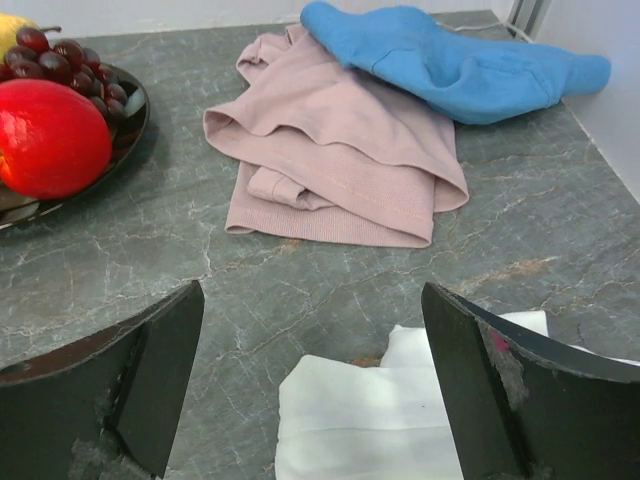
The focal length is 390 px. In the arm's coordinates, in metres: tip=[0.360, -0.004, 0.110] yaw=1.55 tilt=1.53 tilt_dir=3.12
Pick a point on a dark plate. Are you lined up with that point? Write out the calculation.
Dark plate: pixel (18, 209)
Going straight down, the gripper lands at: (317, 358)
Gap right in the image ≈ -0.213 m
Gap up in the image ≈ 0.117 m
Image right, in the arm's axes = (cos(yaw), sin(yaw)) = (cos(1.55), sin(1.55)) = (0.021, 1.000)
Image up, in the arm's axes = (-sin(yaw), cos(yaw)) = (-1.000, 0.021)
Move = gap right · image right + gap up · image up = -0.213 · (0.021, 1.000) + 0.117 · (-1.000, 0.021) = (-0.121, -0.211) m
Goal = tip + move = (0.360, -0.004) + (-0.121, -0.211) = (0.239, -0.215) m
Distance to move = √((-0.121)² + (-0.211)²) = 0.243 m
Lined up (within 0.02 m)? 0.243 ≥ 0.02, so no
